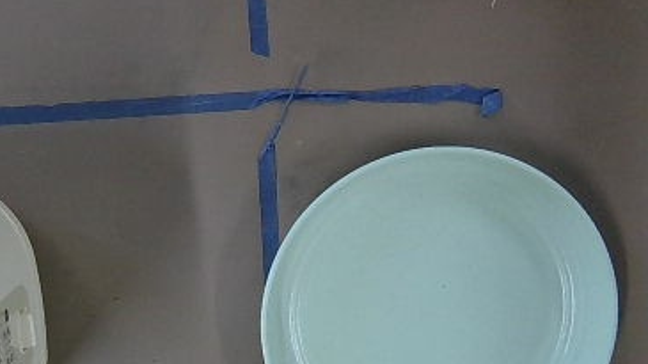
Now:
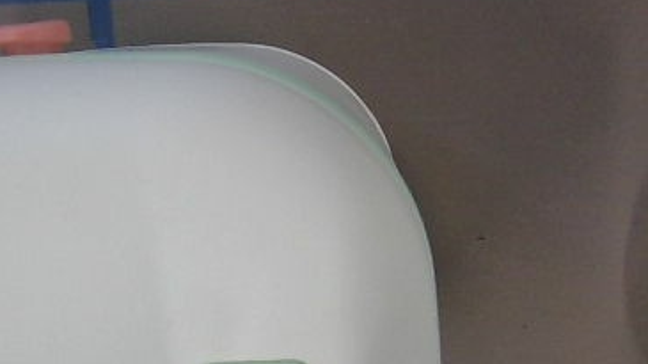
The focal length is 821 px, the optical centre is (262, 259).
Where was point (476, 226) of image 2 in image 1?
[111, 290]
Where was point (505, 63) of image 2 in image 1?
[117, 178]
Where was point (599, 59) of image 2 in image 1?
[178, 175]
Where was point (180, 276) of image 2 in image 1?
out of view
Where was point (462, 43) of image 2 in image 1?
[87, 165]
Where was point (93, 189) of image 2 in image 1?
out of view
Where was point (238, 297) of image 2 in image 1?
out of view
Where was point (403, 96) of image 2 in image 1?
[51, 201]
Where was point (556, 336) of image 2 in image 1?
out of view
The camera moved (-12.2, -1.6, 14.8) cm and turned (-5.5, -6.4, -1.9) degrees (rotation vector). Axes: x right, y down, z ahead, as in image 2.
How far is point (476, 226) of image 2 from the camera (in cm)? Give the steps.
Same point in image 1: (111, 290)
Lens distortion: small
Without the rotation = (111, 290) rotated by (5.5, 6.4, 1.9) degrees = (205, 208)
Disparity in x = 205 - 476 = -271 px
Pixels from centre = 205 - 262 = -57 px
Depth = (focal length * move right - pixels from centre * move ahead) / disparity = (821 * (-12.2) - (-57) * 14.8) / (-271) = (-10016.2 - (-843.6)) / (-271) = -9172.6 / (-271) = 33.8 cm
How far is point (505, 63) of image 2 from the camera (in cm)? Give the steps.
Same point in image 1: (117, 178)
Lens distortion: small
Without the rotation = (117, 178) rotated by (5.5, 6.4, 1.9) degrees = (213, 96)
Disparity in x = 213 - 505 = -292 px
Pixels from centre = 213 - 262 = -49 px
Depth = (focal length * move right - pixels from centre * move ahead) / disparity = (821 * (-12.2) - (-49) * 14.8) / (-292) = (-10016.2 - (-725.2)) / (-292) = -9291 / (-292) = 31.8 cm
